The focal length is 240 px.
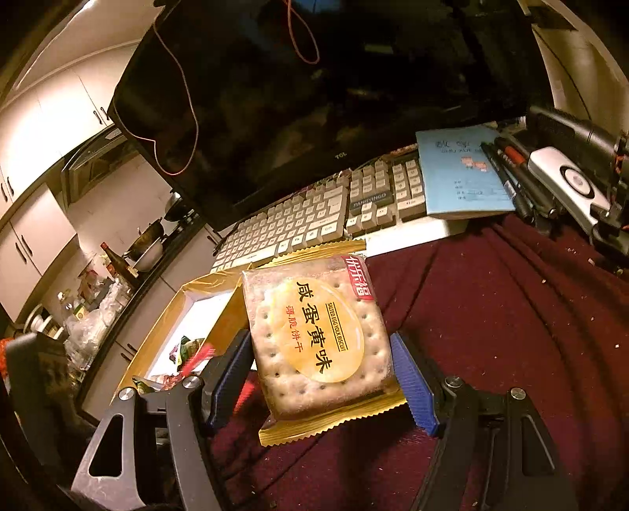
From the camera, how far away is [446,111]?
0.793ft

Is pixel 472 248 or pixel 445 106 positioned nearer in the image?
pixel 472 248

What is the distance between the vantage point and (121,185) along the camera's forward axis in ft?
3.91

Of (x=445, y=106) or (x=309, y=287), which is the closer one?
(x=309, y=287)

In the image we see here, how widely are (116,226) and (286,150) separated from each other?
1528 mm

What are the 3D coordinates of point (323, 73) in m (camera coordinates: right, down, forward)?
(0.004, -0.260, 0.242)

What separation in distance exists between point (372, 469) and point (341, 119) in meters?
0.38

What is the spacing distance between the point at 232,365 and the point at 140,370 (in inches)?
15.14

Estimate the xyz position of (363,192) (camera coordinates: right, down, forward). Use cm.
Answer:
(5.5, -10.1, 29.9)

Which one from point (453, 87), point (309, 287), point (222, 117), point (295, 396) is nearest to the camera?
point (295, 396)

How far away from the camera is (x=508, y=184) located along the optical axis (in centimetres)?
16.2

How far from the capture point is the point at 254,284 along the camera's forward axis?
123 mm

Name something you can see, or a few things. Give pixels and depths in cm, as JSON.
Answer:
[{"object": "blue booklet", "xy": [464, 177], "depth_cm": 20.1}, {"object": "salted egg yolk biscuit packet", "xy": [315, 338], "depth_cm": 11.2}]

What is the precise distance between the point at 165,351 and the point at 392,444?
40.7 cm

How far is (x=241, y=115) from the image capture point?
12.19 inches

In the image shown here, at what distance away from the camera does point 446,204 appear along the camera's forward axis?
0.626 ft

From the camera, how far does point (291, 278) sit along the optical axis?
125mm

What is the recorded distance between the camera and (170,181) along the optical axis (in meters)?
0.44
